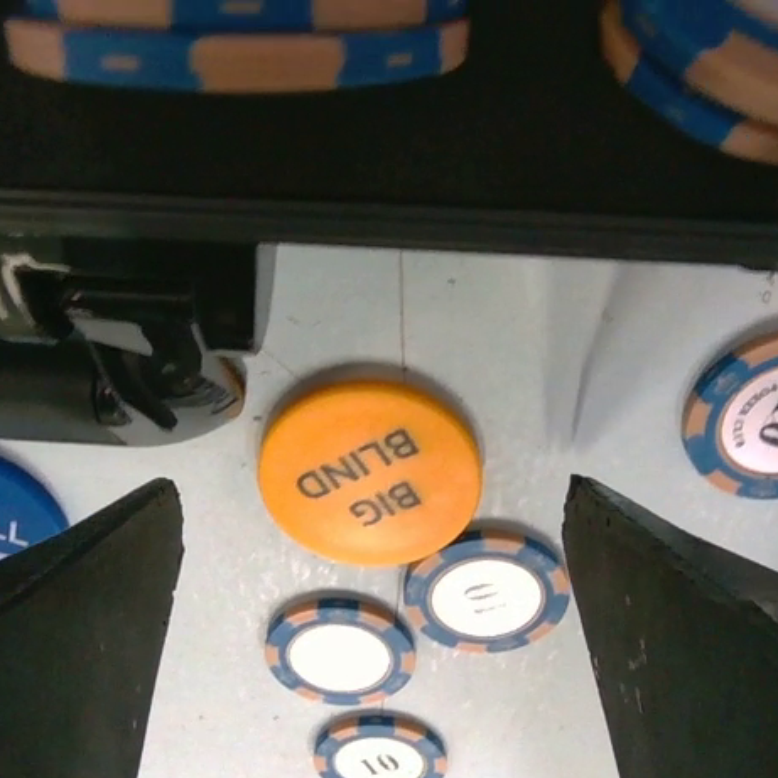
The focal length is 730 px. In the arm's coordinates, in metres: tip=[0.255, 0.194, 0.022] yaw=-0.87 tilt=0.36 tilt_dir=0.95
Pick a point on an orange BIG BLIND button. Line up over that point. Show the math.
Orange BIG BLIND button: pixel (370, 459)
Going straight down, the gripper lands at: (374, 471)
Offset right in the picture ≈ -0.001 m
Offset up in the picture ≈ 0.002 m
Picture right, in the arm's axes = (cos(yaw), sin(yaw)) = (cos(-0.87), sin(-0.87)) = (0.645, -0.764)
Picture up, in the arm's axes = (-sin(yaw), cos(yaw)) = (0.764, 0.645)
Move = offset right · picture right + offset up · picture up = -0.001 · (0.645, -0.764) + 0.002 · (0.764, 0.645) = (0.001, 0.002) m
New position = tip + move = (0.255, 0.194) + (0.001, 0.002) = (0.256, 0.196) m
Distance to move = √(0.001² + 0.002²) = 0.002 m
Lined up before the move (within 0.02 m)? 0.002 < 0.02, so yes
